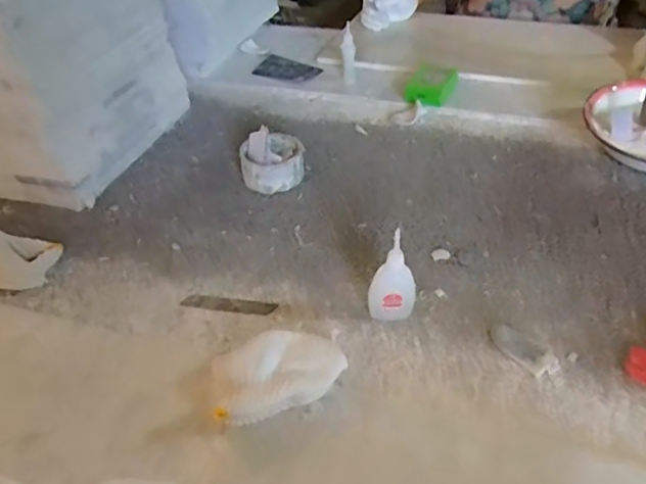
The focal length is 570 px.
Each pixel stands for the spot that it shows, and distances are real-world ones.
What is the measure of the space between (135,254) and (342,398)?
0.317 meters

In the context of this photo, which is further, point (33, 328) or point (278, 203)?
point (278, 203)

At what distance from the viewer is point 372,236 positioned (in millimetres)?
678

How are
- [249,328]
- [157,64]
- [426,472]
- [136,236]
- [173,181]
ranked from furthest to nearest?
1. [157,64]
2. [173,181]
3. [136,236]
4. [249,328]
5. [426,472]

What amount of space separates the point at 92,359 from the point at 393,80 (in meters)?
0.648

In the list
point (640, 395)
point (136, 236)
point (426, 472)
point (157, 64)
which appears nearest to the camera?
point (426, 472)

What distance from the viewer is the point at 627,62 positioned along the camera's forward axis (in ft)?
3.176

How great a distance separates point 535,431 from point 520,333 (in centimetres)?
10.7

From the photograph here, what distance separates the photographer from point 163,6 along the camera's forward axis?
85.3 cm

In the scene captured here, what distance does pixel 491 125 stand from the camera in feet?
2.843

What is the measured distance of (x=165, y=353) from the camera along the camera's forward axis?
553 millimetres

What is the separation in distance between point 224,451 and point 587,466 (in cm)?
28.4

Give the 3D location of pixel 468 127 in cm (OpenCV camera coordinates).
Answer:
(21.9, -17.3, 86.2)

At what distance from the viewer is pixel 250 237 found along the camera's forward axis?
0.679 metres

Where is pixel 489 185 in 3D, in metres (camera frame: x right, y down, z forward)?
(0.218, -0.074, 0.751)

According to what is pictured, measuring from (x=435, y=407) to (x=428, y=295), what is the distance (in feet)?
0.459

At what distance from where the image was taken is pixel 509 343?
54.5 centimetres

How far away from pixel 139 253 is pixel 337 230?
0.235 metres

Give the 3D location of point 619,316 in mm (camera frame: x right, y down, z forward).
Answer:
(297, 74, 574)

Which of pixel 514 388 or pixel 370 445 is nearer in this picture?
pixel 370 445

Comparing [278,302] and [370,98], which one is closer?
[278,302]

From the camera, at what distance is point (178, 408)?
493mm

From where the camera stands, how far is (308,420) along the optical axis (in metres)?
0.479
